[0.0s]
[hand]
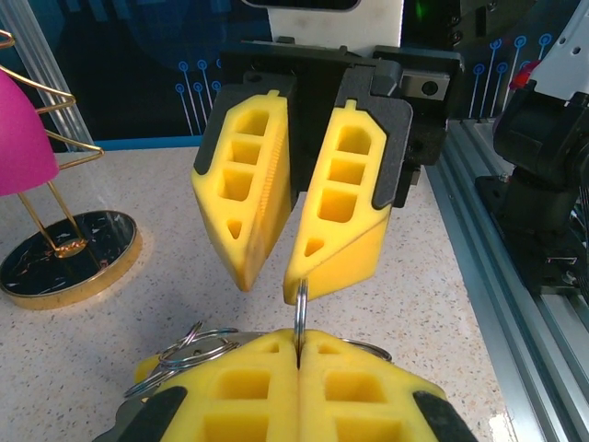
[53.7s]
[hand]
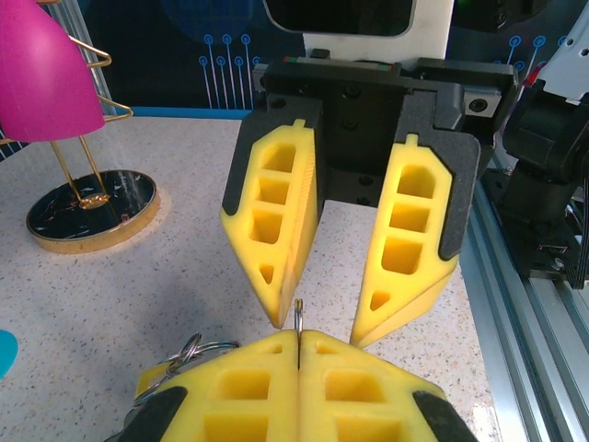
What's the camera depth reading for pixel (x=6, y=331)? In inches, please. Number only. 12.7
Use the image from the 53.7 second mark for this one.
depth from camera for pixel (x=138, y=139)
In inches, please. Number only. 25.0
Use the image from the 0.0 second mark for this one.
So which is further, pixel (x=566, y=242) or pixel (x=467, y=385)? pixel (x=566, y=242)
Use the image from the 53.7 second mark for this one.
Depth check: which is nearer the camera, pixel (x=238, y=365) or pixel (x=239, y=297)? pixel (x=238, y=365)
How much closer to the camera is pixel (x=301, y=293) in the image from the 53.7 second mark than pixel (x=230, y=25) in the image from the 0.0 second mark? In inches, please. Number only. 9.9
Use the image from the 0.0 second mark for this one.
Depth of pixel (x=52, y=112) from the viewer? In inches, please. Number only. 27.7
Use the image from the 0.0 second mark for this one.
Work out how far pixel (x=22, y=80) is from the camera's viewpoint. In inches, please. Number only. 11.3
